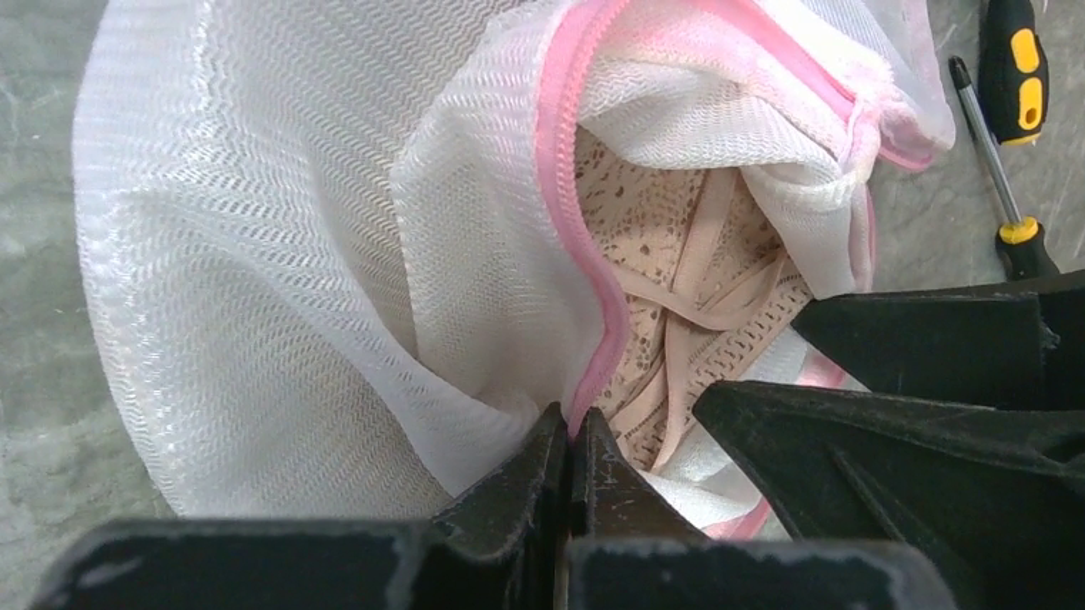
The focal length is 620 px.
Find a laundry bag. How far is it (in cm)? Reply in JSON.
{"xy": [451, 213], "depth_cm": 12.4}
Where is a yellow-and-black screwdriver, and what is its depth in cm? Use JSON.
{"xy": [1014, 64], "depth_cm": 27.5}
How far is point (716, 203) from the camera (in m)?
0.18
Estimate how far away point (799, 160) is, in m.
0.14
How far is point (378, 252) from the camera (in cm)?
12.6
